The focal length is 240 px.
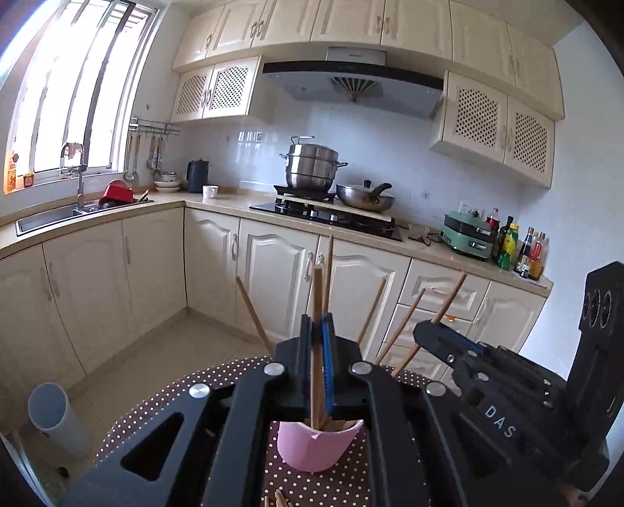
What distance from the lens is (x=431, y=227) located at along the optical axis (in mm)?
1420

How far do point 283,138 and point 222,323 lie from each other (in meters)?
1.28

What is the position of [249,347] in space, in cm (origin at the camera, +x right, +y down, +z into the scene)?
(-37.4, 49.7, 131.0)

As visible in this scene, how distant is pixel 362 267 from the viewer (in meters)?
1.02

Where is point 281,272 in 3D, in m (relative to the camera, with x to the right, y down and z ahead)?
(-0.154, 0.051, 1.139)

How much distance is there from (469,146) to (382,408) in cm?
134.7

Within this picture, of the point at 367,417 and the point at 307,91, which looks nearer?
the point at 367,417

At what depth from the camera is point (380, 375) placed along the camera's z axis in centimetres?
7.5

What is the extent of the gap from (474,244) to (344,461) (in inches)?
44.54

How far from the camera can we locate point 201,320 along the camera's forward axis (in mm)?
1421

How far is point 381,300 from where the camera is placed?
1050mm

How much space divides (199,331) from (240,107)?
4.583 feet

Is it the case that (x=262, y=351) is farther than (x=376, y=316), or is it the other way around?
(x=262, y=351)

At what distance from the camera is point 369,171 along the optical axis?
142.6 cm

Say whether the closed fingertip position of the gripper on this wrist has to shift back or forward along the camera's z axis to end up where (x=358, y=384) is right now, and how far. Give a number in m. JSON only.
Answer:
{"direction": "back", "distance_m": 0.056}

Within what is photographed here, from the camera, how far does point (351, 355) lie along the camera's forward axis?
91 millimetres

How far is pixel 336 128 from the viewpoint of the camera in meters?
1.39

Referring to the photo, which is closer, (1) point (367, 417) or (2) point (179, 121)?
(1) point (367, 417)

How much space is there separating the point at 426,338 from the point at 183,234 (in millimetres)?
1388

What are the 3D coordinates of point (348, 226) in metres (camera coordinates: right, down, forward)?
(0.161, -0.166, 1.095)

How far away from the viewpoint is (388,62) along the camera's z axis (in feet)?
3.09

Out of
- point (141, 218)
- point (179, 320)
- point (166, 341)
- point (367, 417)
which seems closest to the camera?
point (367, 417)

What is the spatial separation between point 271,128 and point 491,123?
1.41 metres

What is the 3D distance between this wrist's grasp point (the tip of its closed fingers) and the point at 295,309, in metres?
1.08

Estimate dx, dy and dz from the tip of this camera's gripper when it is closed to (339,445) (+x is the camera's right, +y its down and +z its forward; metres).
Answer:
(0.024, 0.136, 0.045)

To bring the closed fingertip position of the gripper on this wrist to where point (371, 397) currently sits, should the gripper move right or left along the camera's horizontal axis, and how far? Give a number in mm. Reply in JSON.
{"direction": "right", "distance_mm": 18}

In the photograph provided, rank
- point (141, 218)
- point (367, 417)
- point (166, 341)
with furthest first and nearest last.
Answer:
1. point (166, 341)
2. point (141, 218)
3. point (367, 417)
